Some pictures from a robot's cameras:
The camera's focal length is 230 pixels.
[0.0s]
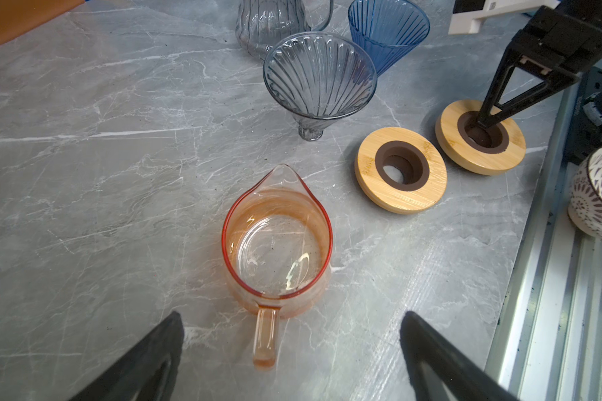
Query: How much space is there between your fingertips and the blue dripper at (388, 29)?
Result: 0.354 m, roughly.
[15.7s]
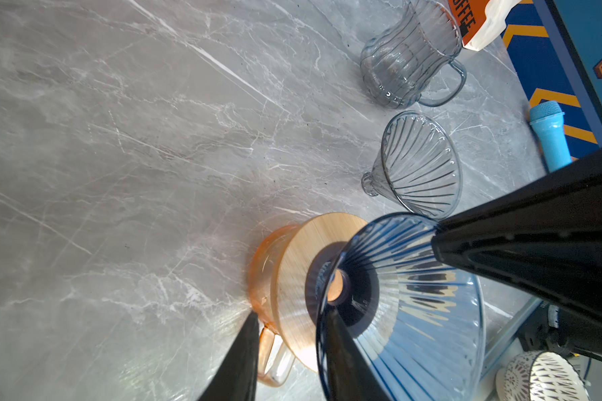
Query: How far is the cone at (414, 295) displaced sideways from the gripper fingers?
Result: About 0.078 m right, I think.
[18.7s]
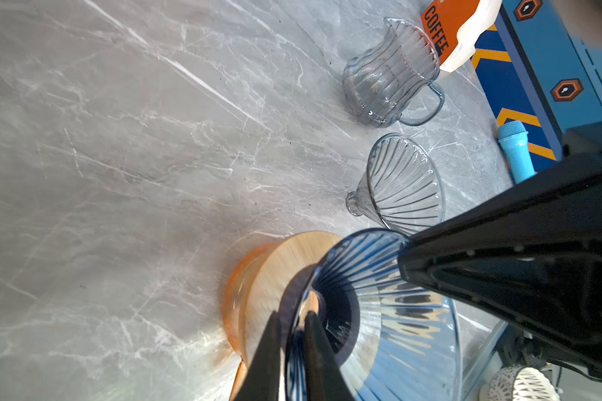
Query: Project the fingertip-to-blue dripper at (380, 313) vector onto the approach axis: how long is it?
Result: That'd be 0.034 m.
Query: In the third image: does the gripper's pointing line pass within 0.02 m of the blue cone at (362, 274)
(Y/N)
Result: N
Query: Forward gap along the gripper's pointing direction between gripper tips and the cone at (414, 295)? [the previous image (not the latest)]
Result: Close to 0.039 m.
